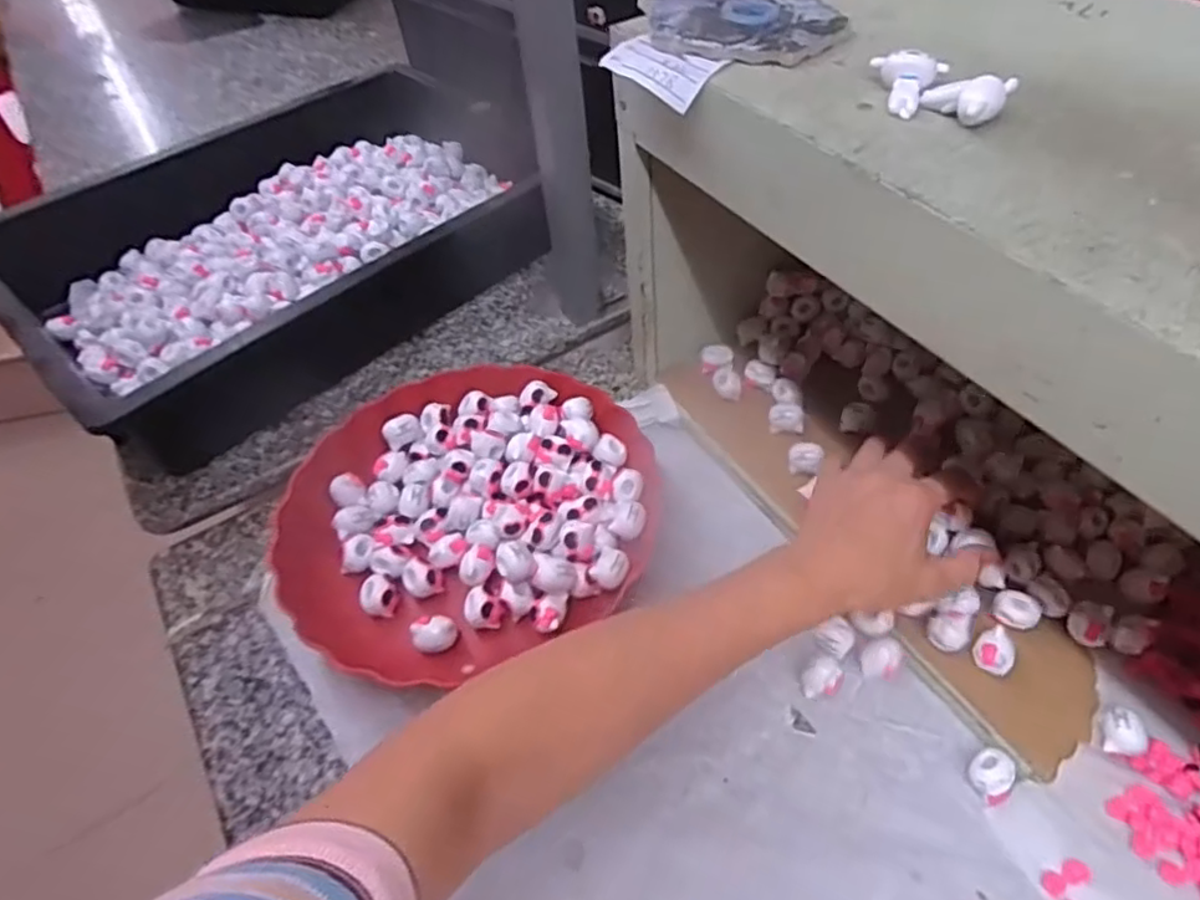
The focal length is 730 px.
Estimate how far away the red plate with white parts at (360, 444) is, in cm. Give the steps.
Endpoints: (273, 525), (658, 525)
Real size ~ 26.9 cm
Size in pixels = 658 - 273 = 385 px
Depth = focal length * real size / size in pixels = 730 * 26.9 / 385 = 51.0 cm
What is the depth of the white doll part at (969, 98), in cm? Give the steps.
Endpoints: (920, 106), (1018, 84)
Real size ~ 4.3 cm
Size in pixels = sqrt((1018 - 920)**2 + (106 - 84)**2) = 100 px
Depth = focal length * real size / size in pixels = 730 * 4.3 / 100 = 31.4 cm
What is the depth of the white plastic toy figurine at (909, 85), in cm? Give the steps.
Endpoints: (870, 66), (948, 66)
Real size ~ 3.6 cm
Size in pixels = 948 - 870 = 78 px
Depth = focal length * real size / size in pixels = 730 * 3.6 / 78 = 33.7 cm
